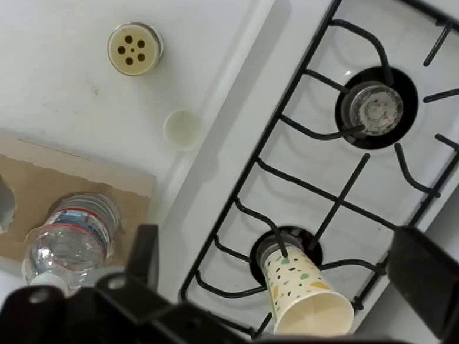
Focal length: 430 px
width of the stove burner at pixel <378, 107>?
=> about 99 millimetres
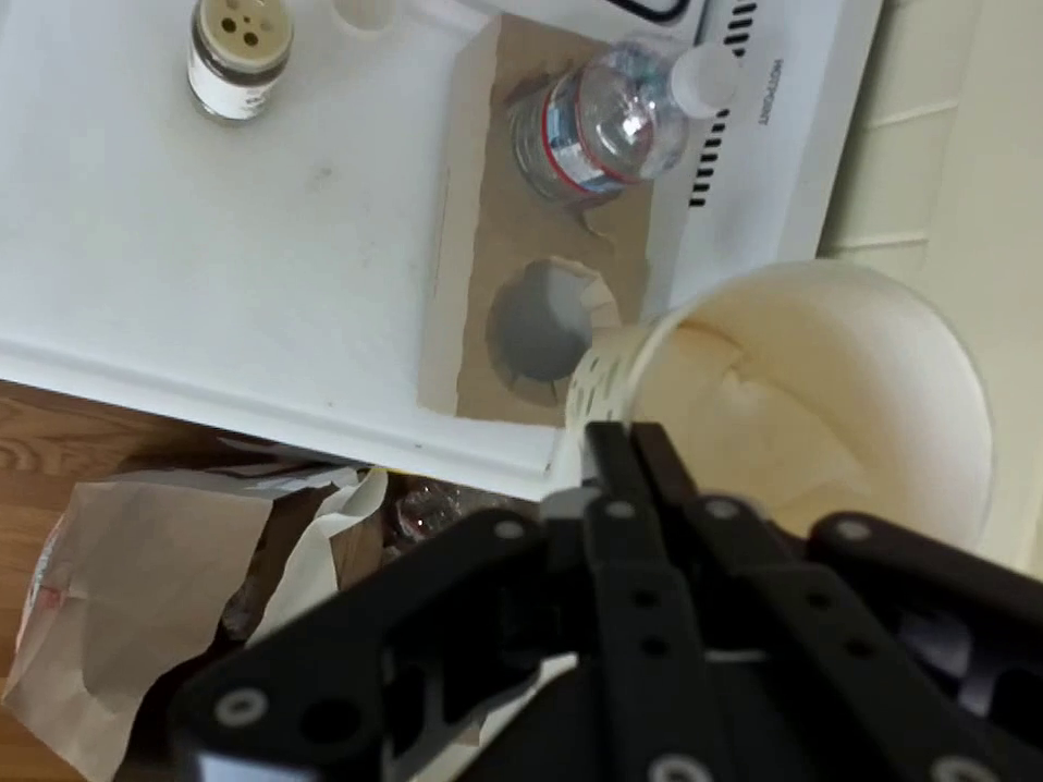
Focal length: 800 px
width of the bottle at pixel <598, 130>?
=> about 61 millimetres
